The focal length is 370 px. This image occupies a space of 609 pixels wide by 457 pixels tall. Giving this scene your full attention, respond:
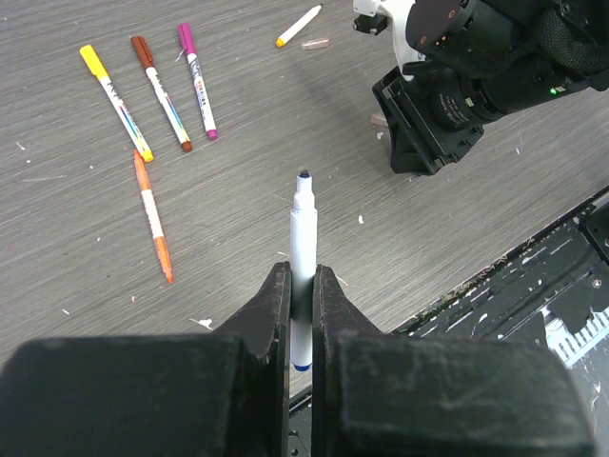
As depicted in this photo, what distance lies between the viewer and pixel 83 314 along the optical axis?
0.33 m

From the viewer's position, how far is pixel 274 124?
409 mm

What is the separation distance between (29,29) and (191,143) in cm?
20.5

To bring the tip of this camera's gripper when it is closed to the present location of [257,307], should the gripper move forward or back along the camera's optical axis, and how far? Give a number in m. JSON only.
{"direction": "back", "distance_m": 0.051}

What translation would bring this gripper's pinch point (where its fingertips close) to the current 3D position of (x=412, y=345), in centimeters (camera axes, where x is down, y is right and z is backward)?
(-0.6, 1.2, 11.6)

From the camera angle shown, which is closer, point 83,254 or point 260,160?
point 83,254

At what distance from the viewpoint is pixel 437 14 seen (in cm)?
21.3

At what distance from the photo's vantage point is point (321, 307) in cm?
9.8

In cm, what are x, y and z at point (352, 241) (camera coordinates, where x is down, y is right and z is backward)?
(1.2, 5.0, -39.4)

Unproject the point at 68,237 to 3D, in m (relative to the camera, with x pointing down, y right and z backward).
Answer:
(0.007, -0.218, -0.341)

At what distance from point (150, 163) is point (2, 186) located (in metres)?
0.13

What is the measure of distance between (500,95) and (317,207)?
0.20m

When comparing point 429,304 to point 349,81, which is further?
point 349,81

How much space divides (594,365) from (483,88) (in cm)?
35.1

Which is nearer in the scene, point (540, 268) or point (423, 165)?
point (423, 165)

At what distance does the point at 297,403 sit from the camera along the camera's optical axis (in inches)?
13.63

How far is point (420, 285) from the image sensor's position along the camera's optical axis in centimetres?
39.7

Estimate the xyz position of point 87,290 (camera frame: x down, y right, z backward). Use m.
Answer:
(0.055, -0.197, -0.333)

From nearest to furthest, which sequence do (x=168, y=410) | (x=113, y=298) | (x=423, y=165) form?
(x=168, y=410) < (x=113, y=298) < (x=423, y=165)

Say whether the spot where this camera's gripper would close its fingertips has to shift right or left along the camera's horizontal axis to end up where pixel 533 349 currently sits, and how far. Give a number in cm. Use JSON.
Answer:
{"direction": "right", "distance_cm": 2.3}

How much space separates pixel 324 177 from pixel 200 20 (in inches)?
9.15

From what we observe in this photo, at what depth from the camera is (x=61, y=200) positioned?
34.7 centimetres

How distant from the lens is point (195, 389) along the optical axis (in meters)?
0.03

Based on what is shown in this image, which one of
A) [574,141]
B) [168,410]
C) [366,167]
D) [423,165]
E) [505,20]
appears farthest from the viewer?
[574,141]

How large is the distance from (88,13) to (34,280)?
28.8cm

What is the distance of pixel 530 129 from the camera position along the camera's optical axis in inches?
18.82

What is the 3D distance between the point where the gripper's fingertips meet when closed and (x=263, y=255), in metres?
0.23
